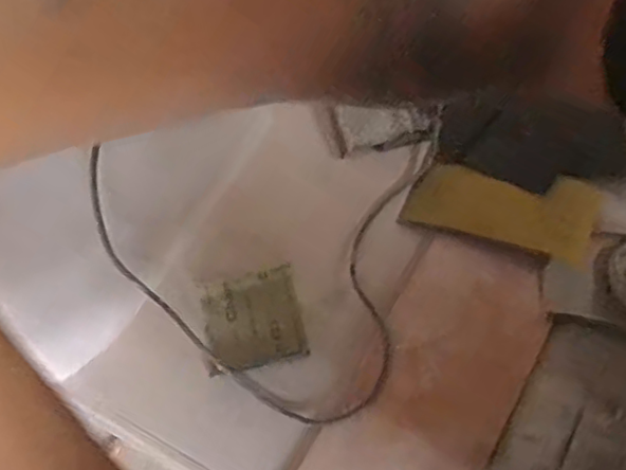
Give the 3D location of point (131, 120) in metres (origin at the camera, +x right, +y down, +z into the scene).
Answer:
(-0.077, -0.049, 0.280)

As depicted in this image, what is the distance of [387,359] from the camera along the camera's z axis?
72.8cm

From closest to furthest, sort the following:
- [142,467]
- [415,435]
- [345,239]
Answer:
[415,435], [142,467], [345,239]

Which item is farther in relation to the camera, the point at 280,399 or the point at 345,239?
the point at 345,239

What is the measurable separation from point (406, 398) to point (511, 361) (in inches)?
4.96

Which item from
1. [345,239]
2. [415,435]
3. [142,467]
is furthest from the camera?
[345,239]

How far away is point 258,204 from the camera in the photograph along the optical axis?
0.853m

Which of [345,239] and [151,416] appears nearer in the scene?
[151,416]

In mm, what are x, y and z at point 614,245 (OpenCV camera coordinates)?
(348, 12, 761)

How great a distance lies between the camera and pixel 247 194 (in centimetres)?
85.0

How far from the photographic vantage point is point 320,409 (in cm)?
69.6

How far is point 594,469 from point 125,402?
1.627 feet

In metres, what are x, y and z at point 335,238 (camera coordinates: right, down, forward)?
(0.030, 0.005, 0.868)

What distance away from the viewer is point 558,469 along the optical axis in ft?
2.239

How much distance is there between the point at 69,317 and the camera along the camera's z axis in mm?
634

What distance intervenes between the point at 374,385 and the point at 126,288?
0.282 meters

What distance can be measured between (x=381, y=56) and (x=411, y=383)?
474 millimetres

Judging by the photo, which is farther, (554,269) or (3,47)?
(554,269)

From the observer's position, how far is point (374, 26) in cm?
31.5

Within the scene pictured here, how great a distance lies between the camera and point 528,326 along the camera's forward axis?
74.3cm

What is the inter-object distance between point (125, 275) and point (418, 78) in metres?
0.396

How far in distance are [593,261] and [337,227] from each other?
1.027 feet

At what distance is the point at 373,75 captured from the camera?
0.328 meters
